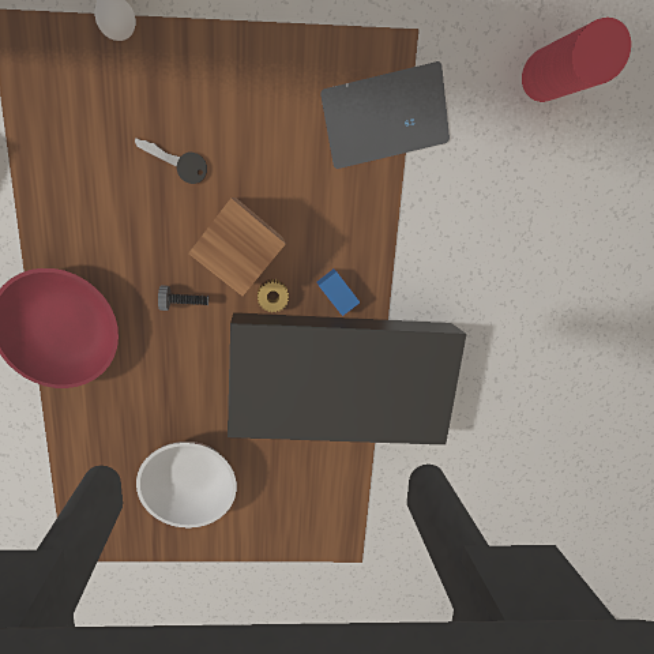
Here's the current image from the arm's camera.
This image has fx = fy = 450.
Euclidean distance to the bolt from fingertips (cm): 23.3
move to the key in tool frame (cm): 5.9 left, 10.5 up and 23.0 forward
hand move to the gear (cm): 0.5 right, 1.5 up and 22.2 forward
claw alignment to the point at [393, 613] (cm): 12.6 right and 32.7 down
